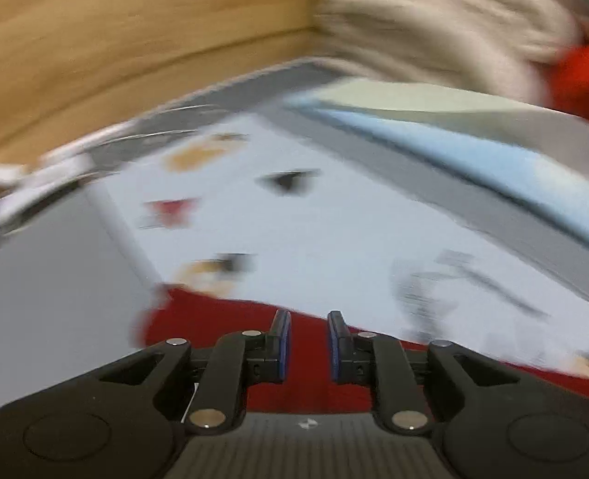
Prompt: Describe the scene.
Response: A blurry view shows a white printed cloth with a dark red edge lying on a grey surface. A light wooden panel and some pale fabrics are behind it. Two black gripper fingers show at the bottom.

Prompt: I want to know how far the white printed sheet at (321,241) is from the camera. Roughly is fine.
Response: It's about 0.39m away.

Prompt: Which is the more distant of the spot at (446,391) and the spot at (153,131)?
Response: The spot at (153,131) is further away.

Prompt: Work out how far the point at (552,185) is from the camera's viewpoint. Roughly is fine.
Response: It's roughly 0.41m from the lens.

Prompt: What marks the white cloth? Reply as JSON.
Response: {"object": "white cloth", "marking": "scattered printed shapes", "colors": ["black", "red", "tan", "grey"]}

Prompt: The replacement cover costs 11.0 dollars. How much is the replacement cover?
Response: 11.0 dollars

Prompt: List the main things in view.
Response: White printed cloth, dark red fabric, grey surface, wooden panel, black gripper

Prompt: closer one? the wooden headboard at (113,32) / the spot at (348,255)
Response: The spot at (348,255) is in front.

